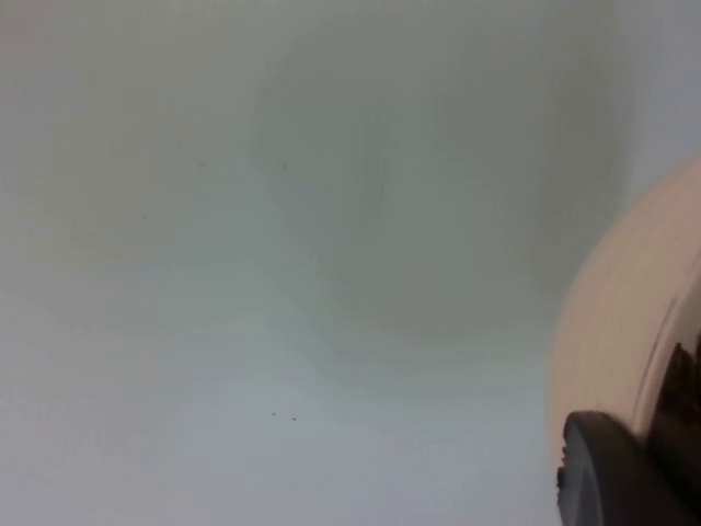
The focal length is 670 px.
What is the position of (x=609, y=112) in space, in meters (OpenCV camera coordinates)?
(0.103, -0.066, 0.275)

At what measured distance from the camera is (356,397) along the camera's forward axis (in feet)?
0.830

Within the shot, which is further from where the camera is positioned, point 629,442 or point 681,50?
point 681,50

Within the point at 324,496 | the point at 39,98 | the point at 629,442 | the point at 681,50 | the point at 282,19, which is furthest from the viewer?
the point at 681,50

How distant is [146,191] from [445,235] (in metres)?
0.110

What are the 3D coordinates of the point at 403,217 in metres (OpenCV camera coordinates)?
(0.018, -0.022, 0.251)

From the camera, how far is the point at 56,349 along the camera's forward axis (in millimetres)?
218

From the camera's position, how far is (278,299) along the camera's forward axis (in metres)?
0.240

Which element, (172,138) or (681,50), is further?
(681,50)

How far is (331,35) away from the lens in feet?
0.775

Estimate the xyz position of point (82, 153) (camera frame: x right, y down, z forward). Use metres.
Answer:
(-0.086, -0.038, 0.215)

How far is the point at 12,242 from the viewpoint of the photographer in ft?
0.694

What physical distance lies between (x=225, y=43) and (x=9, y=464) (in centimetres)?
15.4

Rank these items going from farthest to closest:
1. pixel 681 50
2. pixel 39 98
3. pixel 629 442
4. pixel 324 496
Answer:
pixel 681 50 > pixel 324 496 > pixel 39 98 > pixel 629 442

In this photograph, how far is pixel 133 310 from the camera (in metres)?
0.225

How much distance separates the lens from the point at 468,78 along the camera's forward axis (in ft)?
0.833

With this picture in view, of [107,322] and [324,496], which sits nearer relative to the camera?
[107,322]

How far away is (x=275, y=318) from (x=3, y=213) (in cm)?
9.2

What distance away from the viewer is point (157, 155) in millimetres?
222

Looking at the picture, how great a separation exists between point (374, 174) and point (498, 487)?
13.7cm

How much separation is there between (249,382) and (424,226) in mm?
87

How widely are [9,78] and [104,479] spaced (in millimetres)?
132

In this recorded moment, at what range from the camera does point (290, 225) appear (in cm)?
23.8
